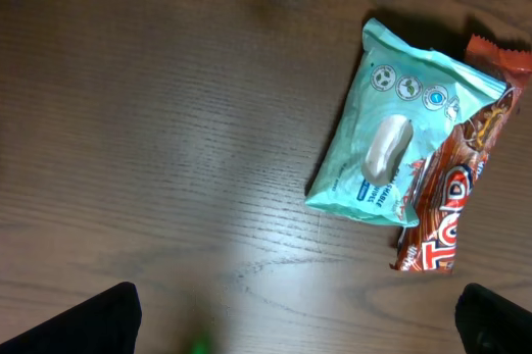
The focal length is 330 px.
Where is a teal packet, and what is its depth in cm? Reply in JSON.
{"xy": [419, 92], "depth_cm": 17.9}
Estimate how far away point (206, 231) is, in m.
0.263
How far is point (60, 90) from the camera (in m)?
0.208
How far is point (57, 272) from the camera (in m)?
0.280
